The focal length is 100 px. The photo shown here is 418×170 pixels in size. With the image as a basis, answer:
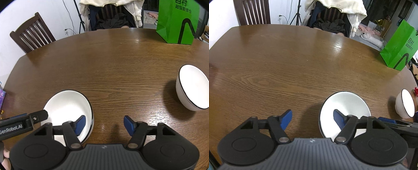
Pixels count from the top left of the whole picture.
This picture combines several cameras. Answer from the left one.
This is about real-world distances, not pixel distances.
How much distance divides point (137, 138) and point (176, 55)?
34.5 cm

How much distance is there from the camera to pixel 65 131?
0.238ft

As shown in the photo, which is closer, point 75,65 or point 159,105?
point 159,105

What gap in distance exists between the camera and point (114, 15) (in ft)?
2.708

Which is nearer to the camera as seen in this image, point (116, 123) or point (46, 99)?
point (116, 123)

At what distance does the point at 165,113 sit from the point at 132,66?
0.499 ft

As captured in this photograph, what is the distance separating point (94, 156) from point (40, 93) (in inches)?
12.32

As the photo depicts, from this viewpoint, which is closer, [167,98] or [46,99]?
[167,98]

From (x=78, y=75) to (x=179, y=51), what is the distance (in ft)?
1.246

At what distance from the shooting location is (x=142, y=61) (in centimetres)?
26.2

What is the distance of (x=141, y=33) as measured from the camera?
33.5 centimetres

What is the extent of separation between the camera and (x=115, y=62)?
0.904 feet

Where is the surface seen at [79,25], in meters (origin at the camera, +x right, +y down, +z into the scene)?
(-0.394, -1.098, 1.234)

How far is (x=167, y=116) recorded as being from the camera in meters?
0.182

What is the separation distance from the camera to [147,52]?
0.276m

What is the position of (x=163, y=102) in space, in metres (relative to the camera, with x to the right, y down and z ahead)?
(0.138, 0.019, 0.198)

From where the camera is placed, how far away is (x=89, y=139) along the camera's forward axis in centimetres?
19.1
